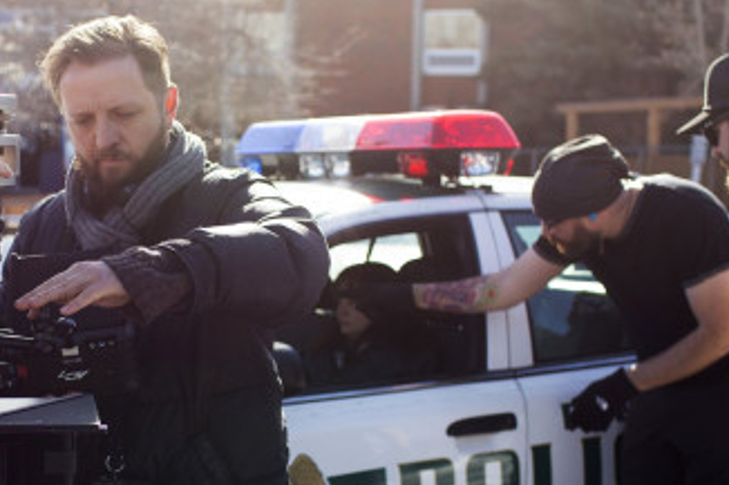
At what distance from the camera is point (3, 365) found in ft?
6.99

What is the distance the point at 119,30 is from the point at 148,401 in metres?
0.71

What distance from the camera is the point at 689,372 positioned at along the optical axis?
4.05m

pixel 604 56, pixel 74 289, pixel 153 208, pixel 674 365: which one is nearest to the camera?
pixel 74 289

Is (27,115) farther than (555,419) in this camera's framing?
Yes

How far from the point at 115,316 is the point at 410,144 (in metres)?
2.38

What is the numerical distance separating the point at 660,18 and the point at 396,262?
3308cm

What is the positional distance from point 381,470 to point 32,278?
5.98 feet

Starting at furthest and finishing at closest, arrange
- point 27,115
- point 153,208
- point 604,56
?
point 604,56 > point 27,115 > point 153,208

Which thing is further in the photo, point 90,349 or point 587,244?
point 587,244

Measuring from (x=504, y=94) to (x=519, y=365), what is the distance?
34242mm

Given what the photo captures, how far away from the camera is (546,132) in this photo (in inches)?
1473

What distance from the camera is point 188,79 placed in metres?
25.8

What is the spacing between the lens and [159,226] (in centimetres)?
250

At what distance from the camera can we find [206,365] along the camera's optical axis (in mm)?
2424

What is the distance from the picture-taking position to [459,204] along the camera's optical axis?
4.49 m

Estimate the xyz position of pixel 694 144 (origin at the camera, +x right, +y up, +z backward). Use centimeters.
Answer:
(661, 196, -2846)

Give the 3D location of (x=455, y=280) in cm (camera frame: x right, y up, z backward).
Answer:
(29, -12, -439)

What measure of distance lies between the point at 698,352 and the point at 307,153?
163cm

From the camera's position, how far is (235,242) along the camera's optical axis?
2242mm

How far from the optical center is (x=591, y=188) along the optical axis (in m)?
4.04

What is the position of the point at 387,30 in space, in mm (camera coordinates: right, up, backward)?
(684, 6615, -42858)

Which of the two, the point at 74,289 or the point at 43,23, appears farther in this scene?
the point at 43,23
